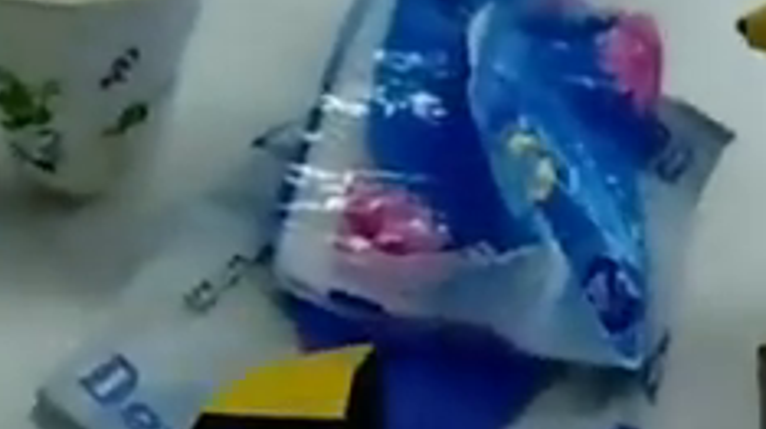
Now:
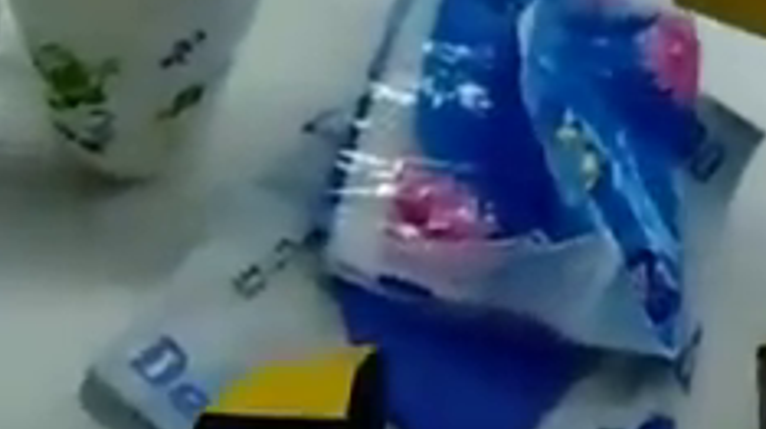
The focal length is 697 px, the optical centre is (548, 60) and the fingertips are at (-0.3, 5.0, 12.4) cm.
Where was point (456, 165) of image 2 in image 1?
[409, 176]
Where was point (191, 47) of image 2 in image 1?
[129, 65]
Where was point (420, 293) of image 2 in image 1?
[371, 308]
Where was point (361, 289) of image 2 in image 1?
[312, 305]
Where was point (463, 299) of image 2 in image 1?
[414, 313]
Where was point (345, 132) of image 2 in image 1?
[295, 146]
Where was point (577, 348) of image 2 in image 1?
[533, 360]
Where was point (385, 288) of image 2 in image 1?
[335, 303]
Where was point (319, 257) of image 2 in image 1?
[270, 272]
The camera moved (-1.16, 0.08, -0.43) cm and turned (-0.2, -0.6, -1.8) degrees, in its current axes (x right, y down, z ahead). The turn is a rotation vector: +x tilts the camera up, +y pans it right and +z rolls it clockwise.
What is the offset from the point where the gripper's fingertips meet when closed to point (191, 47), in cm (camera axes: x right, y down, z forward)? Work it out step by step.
In image 1: (129, 65)
Lens distortion: too large to triangulate
Estimated depth ≈ 13.2 cm
Right of the camera ≈ -7.5 cm
Down from the camera ≈ -0.3 cm
From the fingertips = (right, down, depth) − fingertips = (-7.5, -0.3, 13.2) − (-0.3, 5.0, 12.4) = (-7.2, -5.3, 0.8) cm
Between the fingers? no
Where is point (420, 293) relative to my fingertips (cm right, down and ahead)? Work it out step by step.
In image 1: (371, 308)
Lens distortion: too large to triangulate
Estimated depth ≈ 16.0 cm
Right of the camera ≈ -3.1 cm
Down from the camera ≈ 5.6 cm
From the fingertips = (right, down, depth) − fingertips = (-3.1, 5.6, 16.0) − (-0.3, 5.0, 12.4) = (-2.8, 0.6, 3.6) cm
Between the fingers? no
